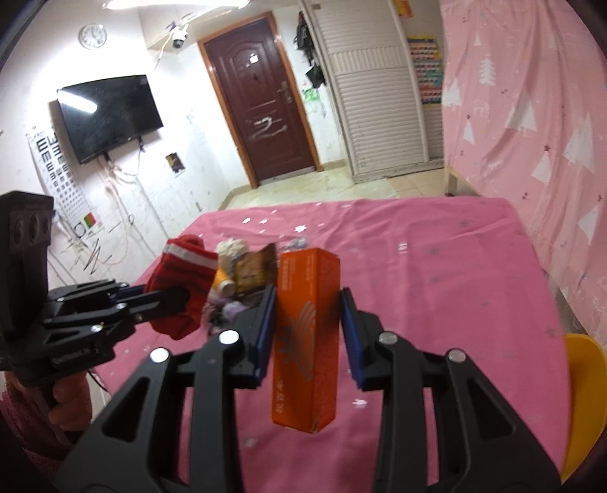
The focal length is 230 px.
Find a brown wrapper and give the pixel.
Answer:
(254,271)

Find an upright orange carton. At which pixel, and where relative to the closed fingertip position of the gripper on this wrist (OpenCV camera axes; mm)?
(307, 341), offset (-1, 9, -32)

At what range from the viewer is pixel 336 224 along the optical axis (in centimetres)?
31.0

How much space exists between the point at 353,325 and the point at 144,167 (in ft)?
6.228

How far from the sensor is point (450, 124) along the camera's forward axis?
1.214 meters

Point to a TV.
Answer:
(110, 114)

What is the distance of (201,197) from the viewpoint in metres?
2.186

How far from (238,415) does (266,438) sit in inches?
1.17

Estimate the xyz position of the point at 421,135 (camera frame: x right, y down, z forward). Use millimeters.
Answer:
(1054, -965, 1842)

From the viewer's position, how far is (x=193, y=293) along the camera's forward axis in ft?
0.529

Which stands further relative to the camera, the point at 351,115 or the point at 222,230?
the point at 351,115

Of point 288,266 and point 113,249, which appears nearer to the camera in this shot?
point 288,266

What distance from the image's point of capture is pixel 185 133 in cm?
199.1

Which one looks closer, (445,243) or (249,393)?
(249,393)

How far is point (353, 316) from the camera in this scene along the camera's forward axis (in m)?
0.097

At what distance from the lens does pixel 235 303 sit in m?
0.205

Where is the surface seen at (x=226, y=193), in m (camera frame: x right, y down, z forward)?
(-1.015, -0.574, 2.759)

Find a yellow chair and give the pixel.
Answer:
[584,398]

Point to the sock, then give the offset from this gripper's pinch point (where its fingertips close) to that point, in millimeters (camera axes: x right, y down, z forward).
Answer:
(182,281), offset (-96, -5, 28)

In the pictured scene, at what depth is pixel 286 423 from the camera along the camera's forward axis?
8.8cm

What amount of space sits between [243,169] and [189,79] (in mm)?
1377

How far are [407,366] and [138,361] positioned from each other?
0.939 feet
